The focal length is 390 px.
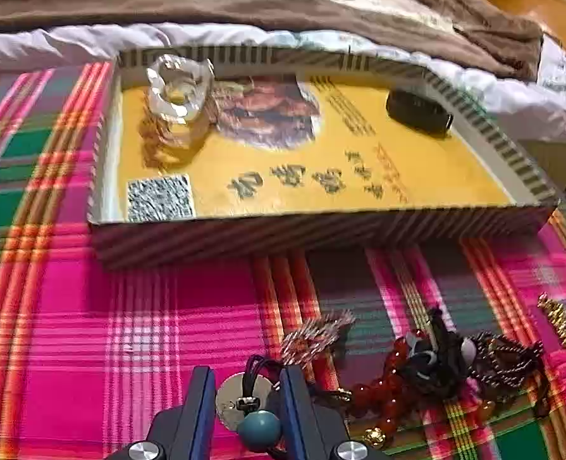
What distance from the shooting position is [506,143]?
0.303 m

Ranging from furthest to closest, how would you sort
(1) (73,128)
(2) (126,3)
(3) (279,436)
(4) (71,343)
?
(2) (126,3), (1) (73,128), (4) (71,343), (3) (279,436)

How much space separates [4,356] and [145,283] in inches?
3.15

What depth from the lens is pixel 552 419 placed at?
6.36 inches

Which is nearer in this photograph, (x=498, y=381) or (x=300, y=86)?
(x=498, y=381)

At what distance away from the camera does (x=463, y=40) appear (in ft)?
3.247

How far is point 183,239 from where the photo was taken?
177 millimetres

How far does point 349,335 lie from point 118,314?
0.363 feet

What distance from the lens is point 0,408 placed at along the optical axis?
0.398 feet

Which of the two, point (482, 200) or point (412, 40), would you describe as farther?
point (412, 40)

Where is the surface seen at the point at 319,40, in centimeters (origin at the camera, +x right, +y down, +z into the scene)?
(7.2, -34.7, 64.8)

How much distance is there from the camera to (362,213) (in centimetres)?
19.4

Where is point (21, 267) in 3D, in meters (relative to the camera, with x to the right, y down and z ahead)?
(-0.139, 0.016, 0.173)

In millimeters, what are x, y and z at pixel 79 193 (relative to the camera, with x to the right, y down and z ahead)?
(-125, -26, 219)

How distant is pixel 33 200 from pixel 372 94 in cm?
32.0

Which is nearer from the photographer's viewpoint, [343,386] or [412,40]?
[343,386]

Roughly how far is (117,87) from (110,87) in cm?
4.4

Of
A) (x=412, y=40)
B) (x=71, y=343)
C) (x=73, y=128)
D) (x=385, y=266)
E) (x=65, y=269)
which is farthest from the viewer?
(x=412, y=40)

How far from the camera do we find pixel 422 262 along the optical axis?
22.5 cm

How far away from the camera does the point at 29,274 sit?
0.172 metres

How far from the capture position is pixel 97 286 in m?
0.175

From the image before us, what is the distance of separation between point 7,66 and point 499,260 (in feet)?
2.435

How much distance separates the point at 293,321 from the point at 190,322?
49 millimetres
